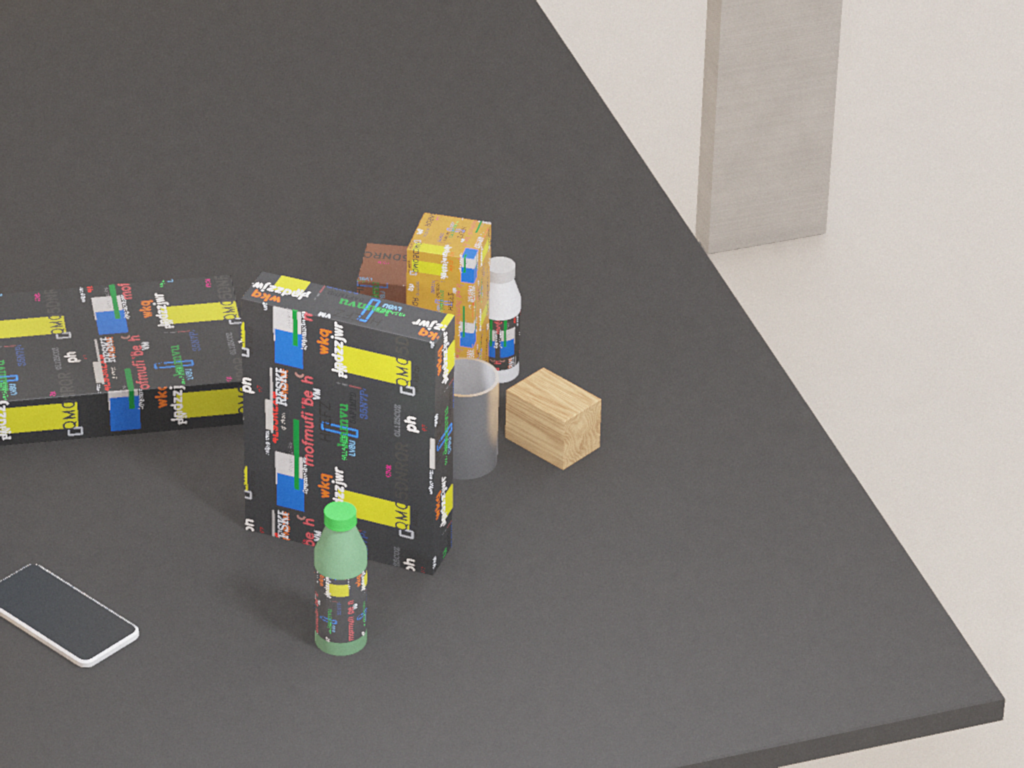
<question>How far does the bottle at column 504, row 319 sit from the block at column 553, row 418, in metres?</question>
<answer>0.15</answer>
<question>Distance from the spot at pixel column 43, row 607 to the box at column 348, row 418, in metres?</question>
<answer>0.34</answer>
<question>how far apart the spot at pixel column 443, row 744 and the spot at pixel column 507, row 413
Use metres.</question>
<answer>0.49</answer>
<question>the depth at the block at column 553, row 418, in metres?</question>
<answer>4.42</answer>
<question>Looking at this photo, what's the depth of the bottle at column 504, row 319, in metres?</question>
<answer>4.52</answer>
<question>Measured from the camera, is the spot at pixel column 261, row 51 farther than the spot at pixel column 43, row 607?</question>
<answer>Yep.</answer>
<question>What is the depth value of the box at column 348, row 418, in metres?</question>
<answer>4.23</answer>
